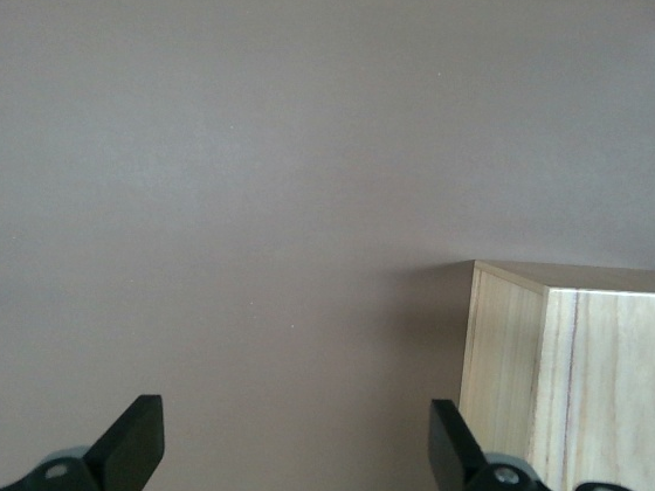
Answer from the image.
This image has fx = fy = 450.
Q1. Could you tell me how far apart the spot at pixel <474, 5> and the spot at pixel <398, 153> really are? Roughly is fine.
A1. 0.22 m

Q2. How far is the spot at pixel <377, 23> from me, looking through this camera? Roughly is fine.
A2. 0.61 m

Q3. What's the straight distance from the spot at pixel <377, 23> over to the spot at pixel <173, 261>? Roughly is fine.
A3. 0.43 m

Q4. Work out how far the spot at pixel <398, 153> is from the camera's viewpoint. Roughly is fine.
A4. 0.63 m

